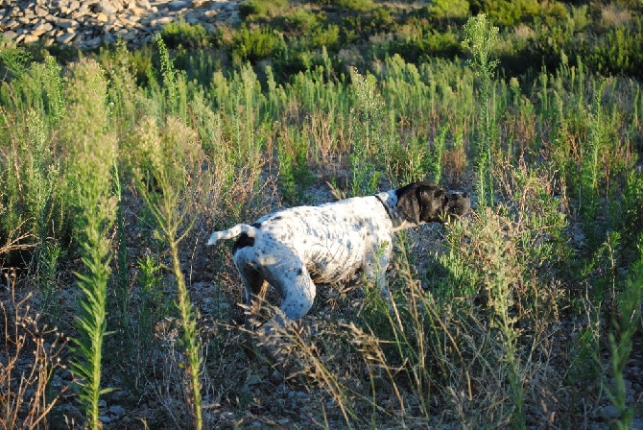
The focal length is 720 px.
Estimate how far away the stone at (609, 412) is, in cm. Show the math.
Edge pixels: (599, 414), (620, 411)
Actual size: about 8.8 cm
Size in the image = sqrt((620 - 599)^2 + (414 - 411)^2) = 21 px
Depth = focal length * actual size / size in the image = 720 * 8.8 / 21 = 301.7 cm
